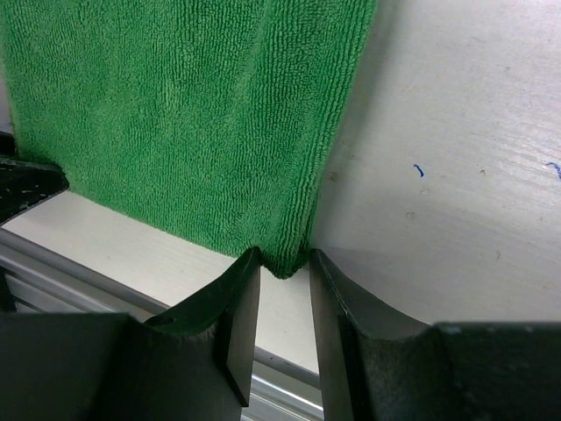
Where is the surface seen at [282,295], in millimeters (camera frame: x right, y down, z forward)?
(-2, 39, 170)

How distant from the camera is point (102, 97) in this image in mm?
140

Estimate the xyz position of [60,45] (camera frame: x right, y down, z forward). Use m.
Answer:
(-0.090, -0.068, 0.135)

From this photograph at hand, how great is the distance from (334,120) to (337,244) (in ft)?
0.179

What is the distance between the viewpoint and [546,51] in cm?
9.2

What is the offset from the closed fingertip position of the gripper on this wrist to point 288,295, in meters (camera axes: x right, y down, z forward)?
(0.002, 0.021, 0.019)

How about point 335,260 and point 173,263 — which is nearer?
point 335,260

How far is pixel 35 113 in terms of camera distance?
0.504 ft

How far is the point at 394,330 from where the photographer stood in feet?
0.130

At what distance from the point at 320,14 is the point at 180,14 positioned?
0.160 ft

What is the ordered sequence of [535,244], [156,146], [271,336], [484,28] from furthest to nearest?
[271,336]
[156,146]
[535,244]
[484,28]

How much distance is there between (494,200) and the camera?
0.114 m

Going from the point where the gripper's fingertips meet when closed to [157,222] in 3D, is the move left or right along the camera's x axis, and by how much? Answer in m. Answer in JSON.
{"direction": "left", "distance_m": 0.060}

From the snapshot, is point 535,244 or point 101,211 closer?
point 535,244

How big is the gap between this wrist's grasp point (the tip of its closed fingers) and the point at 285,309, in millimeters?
38

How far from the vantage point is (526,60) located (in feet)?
0.308

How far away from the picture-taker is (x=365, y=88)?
11.2 cm

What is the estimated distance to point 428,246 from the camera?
0.426 feet

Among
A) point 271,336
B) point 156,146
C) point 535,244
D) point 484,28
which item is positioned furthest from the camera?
point 271,336

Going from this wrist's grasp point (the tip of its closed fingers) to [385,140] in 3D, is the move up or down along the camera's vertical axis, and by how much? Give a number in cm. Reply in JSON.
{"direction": "up", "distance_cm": 4.4}

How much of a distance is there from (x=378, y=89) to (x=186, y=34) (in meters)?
0.067

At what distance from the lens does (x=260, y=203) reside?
13.6cm

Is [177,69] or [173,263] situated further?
[173,263]

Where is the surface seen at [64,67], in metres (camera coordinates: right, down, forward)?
(-0.091, -0.060, 0.139)

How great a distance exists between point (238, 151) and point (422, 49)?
0.069 meters

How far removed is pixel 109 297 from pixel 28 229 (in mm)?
70
